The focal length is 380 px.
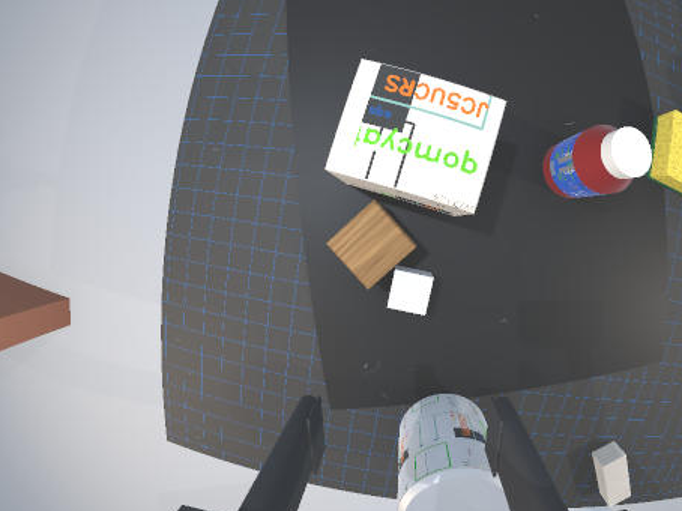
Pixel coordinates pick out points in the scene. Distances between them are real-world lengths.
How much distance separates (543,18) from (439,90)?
6.68 inches

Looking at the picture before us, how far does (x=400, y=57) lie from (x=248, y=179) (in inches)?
6.10

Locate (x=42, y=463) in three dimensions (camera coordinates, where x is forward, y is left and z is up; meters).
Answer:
(1.456, 1.747, -1.105)

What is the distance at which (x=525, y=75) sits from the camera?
0.254m

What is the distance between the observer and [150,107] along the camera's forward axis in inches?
44.63

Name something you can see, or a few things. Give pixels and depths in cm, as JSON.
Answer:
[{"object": "box", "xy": [416, 139], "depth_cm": 19.3}, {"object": "bottle", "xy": [597, 161], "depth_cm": 18.2}, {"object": "block", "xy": [410, 290], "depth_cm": 25.6}, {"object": "can", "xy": [448, 475], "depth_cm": 18.1}]

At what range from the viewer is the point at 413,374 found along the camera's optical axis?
0.289 m

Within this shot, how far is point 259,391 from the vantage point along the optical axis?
1.036 feet

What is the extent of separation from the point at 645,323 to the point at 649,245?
7.0 centimetres

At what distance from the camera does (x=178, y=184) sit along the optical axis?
311 millimetres

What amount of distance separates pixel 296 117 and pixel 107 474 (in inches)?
73.87

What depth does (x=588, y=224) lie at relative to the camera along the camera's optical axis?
255 mm

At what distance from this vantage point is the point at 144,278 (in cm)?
118.6

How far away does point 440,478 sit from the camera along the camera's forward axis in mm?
181

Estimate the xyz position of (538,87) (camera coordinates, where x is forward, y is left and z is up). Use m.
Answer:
(0.253, -0.152, 0.137)
